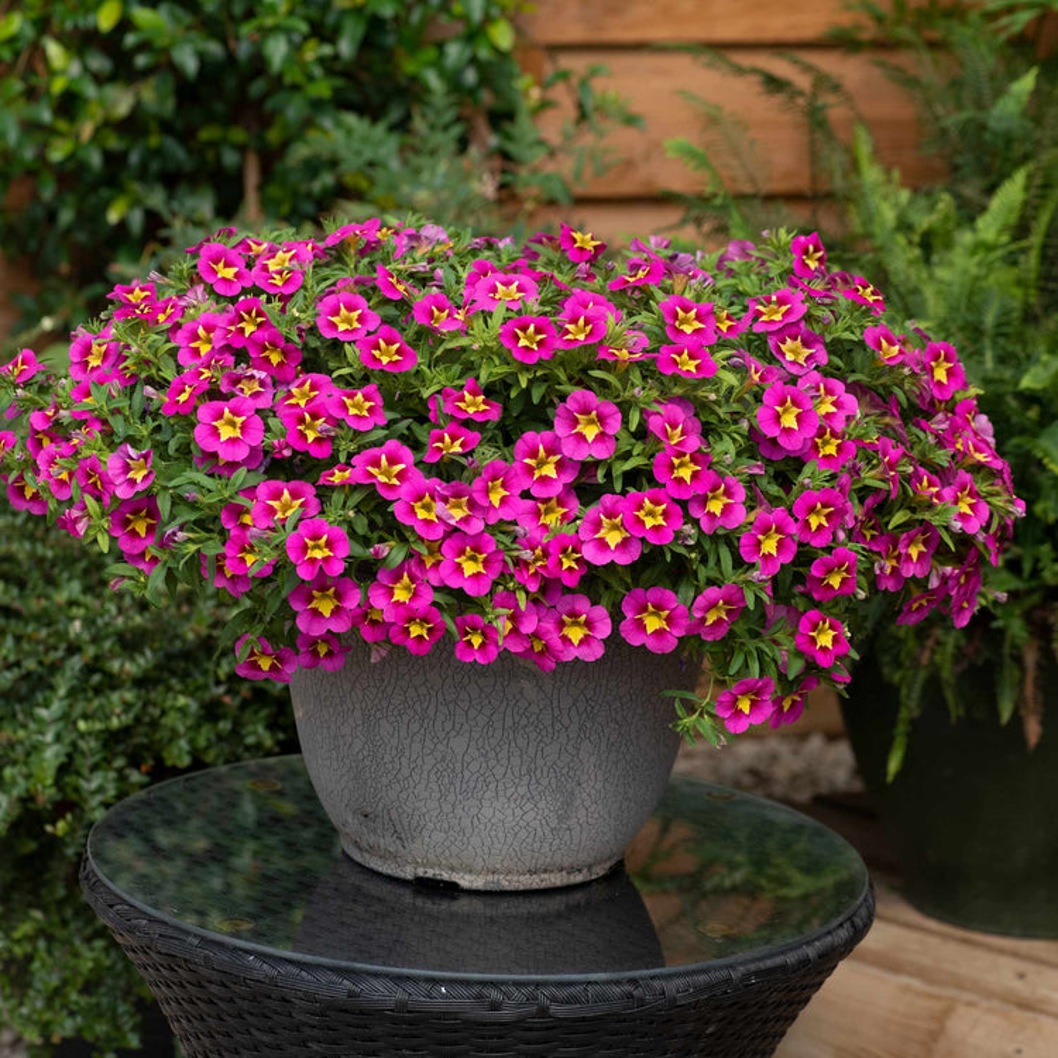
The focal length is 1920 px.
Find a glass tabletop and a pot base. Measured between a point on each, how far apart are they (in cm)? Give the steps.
Glass tabletop: pixel (398, 926), depth ≈ 120.8 cm
Pot base: pixel (477, 879), depth ≈ 125.8 cm
Offset in the image plane ≈ 5.2 cm
Depth offset = 125.8 - 120.8 = 5.0 cm
Straight-line distance = √(offset in the image plane² + depth offset²) = √(5.2² + 5.0²) = 7.2 cm
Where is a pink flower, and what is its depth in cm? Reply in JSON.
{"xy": [653, 619], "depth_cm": 114.4}
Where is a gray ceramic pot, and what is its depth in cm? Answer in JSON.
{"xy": [488, 761], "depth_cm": 121.3}
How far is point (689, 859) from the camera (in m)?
1.38
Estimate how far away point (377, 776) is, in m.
1.24
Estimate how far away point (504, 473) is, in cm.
112.5
